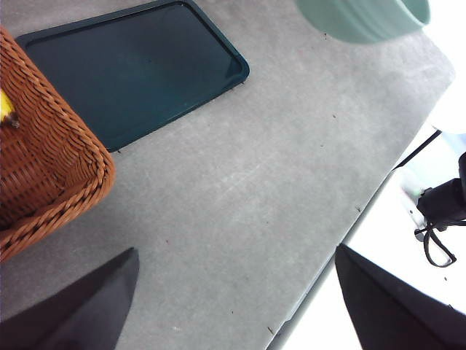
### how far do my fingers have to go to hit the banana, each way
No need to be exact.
Left by 198 millimeters, up by 18 millimeters, forward by 179 millimeters.

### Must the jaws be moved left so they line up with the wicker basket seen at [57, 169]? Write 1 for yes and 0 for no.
1

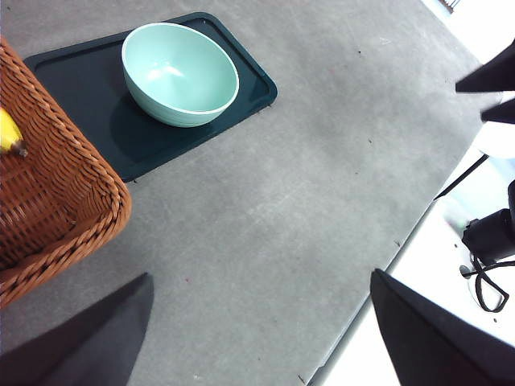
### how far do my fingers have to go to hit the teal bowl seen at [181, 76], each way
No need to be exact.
Left by 99 millimeters, up by 49 millimeters, forward by 351 millimeters.

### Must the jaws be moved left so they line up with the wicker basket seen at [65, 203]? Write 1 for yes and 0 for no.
1

